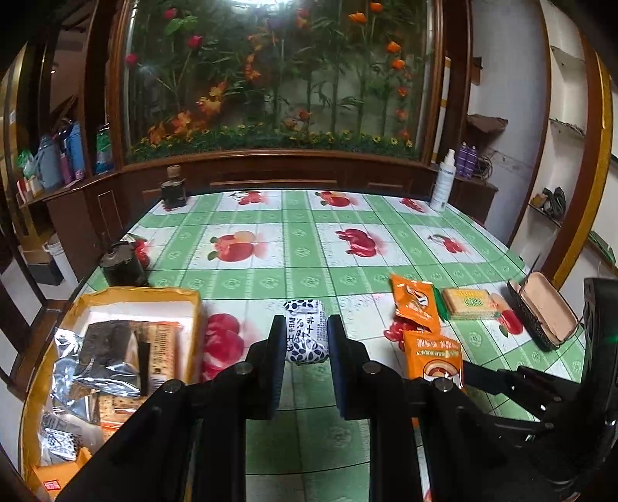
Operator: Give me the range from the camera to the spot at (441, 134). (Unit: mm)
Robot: 1254 mm
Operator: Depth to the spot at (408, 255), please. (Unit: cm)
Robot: 38.3 cm
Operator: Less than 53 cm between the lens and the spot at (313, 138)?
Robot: no
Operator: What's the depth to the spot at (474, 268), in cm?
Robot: 36.1 cm
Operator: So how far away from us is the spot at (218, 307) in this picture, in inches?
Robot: 10.3 in
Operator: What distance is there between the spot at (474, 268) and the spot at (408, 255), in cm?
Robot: 14.0 cm
